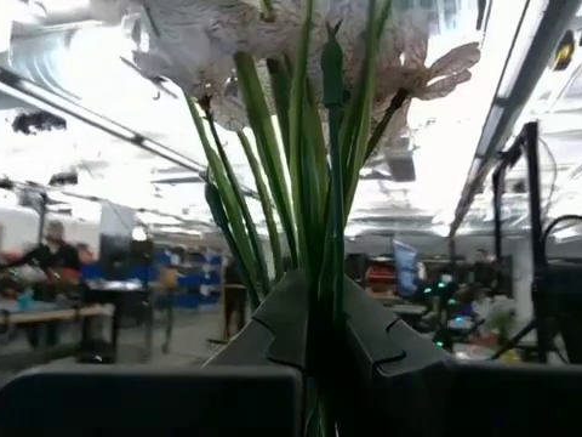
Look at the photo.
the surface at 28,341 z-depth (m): 3.20
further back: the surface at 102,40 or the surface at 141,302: surface at 141,302
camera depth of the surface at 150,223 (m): 4.72
